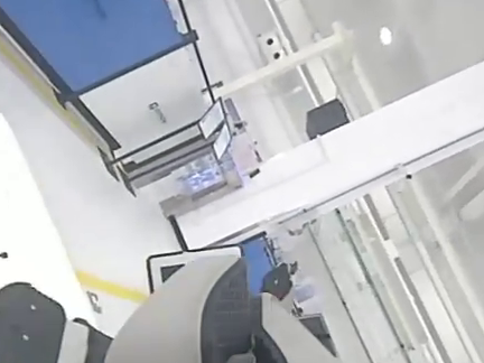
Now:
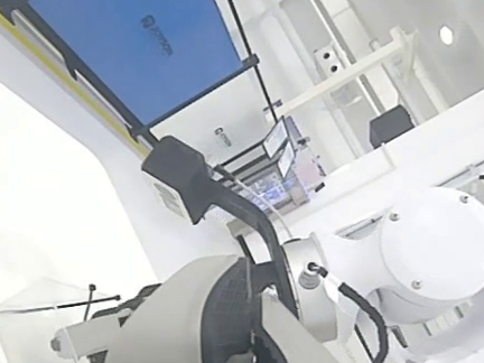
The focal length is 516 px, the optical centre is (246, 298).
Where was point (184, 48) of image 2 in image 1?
[119, 14]
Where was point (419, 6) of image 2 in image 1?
[361, 3]
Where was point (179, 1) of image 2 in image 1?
out of view
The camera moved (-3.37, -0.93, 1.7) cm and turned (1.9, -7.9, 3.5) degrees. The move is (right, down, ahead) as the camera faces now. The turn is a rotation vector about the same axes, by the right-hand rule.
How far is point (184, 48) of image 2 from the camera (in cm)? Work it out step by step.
In image 1: (119, 14)
Lens distortion: small
Corrected for the turn = (119, 14) rotated by (-1.9, 7.9, -3.5) degrees = (178, 49)
Parallax in x = 178 - 184 = -6 px, too small to triangulate
Depth ≈ 283.3 cm
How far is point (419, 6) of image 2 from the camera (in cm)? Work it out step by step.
In image 1: (361, 3)
Lens distortion: small
Corrected for the turn = (361, 3) rotated by (-1.9, 7.9, -3.5) degrees = (417, 6)
Parallax in x = 417 - 419 = -2 px, too small to triangulate
Depth ≈ 435.6 cm
